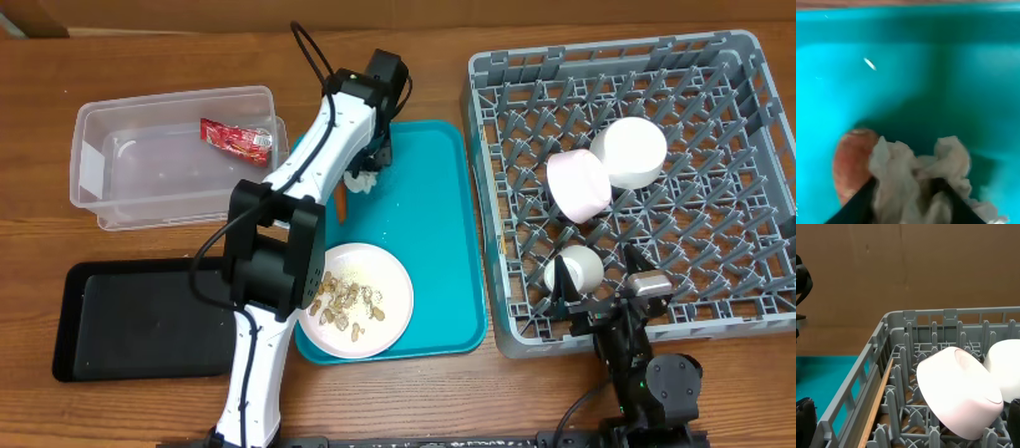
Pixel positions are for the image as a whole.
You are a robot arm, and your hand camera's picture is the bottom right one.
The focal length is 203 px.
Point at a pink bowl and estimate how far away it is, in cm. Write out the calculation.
Location: (959, 389)
Opposite edges: (931, 356), (988, 426)
Apparent span = sqrt((988 - 931)^2 + (426 - 356)^2) = 90 px
Actual span ≈ 10.1 cm
Distance from the camera = focal length * actual span / apparent span = 203 * 10.1 / 90 = 22.8 cm
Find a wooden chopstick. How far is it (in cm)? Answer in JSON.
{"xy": [877, 398], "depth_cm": 32.4}
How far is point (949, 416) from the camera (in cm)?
20.7
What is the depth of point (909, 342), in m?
0.457
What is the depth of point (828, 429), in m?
0.196
